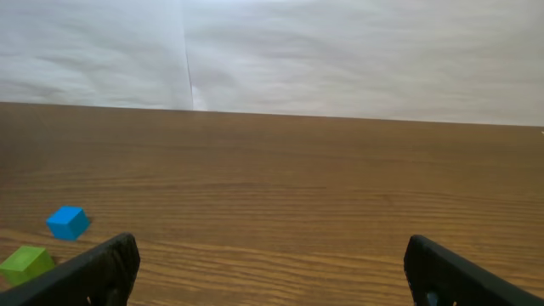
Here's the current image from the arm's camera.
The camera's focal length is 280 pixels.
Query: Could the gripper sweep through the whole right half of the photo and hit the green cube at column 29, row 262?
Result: no
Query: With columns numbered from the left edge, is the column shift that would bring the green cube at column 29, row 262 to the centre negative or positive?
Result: positive
